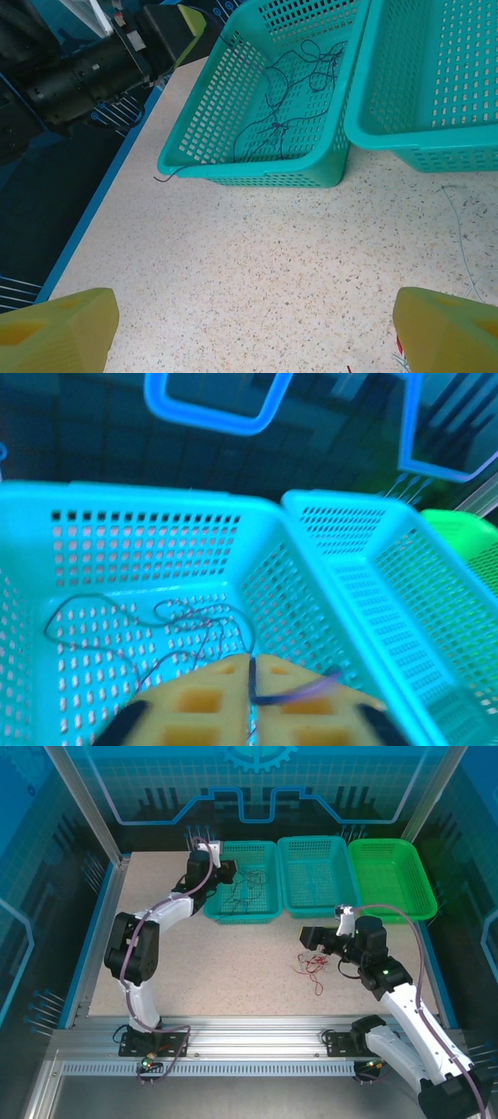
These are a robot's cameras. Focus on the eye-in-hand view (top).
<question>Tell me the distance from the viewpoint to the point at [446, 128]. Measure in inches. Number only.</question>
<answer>12.4</answer>
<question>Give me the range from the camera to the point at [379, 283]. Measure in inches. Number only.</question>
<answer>11.2</answer>
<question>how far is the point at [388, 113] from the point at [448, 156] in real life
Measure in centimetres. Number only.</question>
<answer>7.3</answer>
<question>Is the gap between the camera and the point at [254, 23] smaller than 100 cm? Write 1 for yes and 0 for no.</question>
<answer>1</answer>
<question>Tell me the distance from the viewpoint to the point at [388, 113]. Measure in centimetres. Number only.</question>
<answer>29.8</answer>
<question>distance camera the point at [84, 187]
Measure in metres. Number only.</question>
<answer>0.775</answer>
